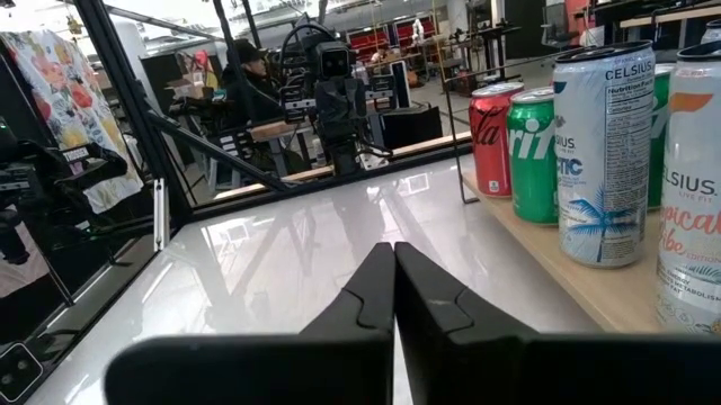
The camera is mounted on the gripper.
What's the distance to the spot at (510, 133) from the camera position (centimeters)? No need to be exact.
About 33 centimeters

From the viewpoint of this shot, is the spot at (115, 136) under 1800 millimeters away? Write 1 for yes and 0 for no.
0

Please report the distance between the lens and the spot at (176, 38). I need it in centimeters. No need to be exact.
About 407 centimeters

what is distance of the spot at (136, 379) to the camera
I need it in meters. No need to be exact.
About 0.04 meters

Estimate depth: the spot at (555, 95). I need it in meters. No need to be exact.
About 0.25 meters

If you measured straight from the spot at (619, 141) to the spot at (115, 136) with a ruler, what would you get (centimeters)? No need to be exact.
About 375 centimeters

